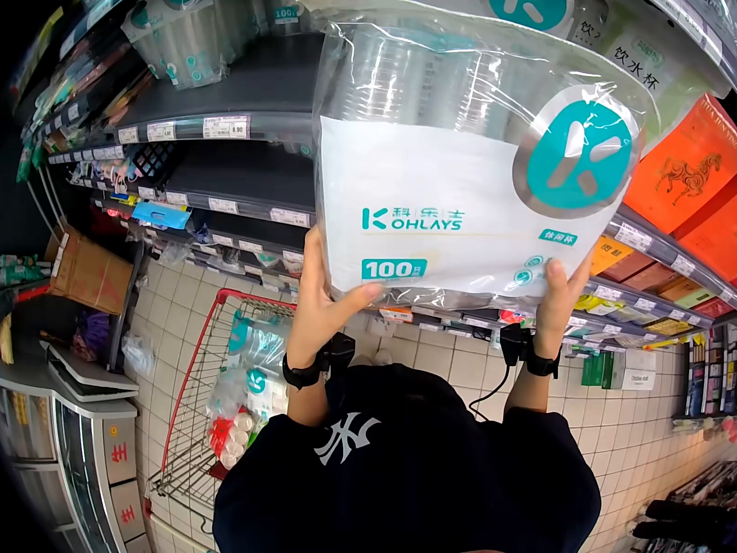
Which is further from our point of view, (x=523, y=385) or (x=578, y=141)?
(x=523, y=385)

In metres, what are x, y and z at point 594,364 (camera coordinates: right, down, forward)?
(1.410, 0.574, 1.306)

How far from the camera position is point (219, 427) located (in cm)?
70.6

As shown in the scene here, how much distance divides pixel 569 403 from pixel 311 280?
1919 millimetres

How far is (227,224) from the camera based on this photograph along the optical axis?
86.8 centimetres

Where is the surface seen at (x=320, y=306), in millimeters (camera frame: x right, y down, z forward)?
(-47, 29, 274)

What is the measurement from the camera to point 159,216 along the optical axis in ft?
2.65

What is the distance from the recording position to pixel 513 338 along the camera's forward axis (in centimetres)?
33.3

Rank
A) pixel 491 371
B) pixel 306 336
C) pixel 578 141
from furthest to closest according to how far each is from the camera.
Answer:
1. pixel 491 371
2. pixel 306 336
3. pixel 578 141

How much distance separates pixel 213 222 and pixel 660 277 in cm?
135.4

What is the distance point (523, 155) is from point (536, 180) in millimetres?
25

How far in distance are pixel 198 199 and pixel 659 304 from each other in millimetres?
1350

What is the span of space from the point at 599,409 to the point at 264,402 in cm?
207.0

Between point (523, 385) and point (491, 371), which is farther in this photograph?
point (491, 371)

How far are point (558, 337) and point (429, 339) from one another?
128.4 cm

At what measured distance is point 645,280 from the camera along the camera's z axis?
445 millimetres

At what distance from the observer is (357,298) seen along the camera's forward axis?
25.0 cm

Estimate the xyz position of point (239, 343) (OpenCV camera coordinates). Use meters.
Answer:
(-0.432, 0.219, 0.853)

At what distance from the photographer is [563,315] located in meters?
0.26

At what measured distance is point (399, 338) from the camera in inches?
59.34

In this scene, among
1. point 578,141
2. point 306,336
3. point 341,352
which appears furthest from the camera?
point 341,352

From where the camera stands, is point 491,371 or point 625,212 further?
point 491,371

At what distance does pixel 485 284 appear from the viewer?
250 mm
